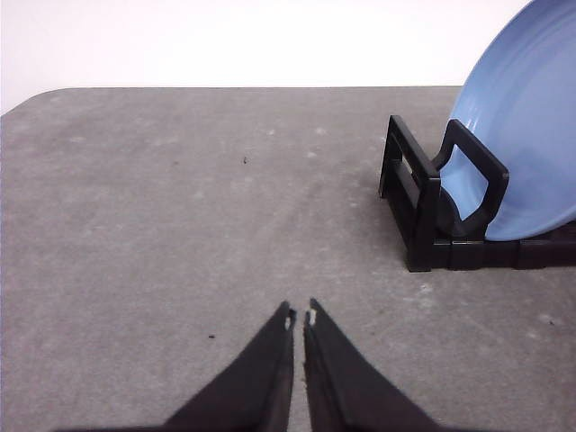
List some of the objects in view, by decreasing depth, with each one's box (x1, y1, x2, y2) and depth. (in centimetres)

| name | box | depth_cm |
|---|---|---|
| blue plate | [441, 0, 576, 241] | 35.6 |
| black dish rack | [379, 115, 576, 272] | 29.3 |

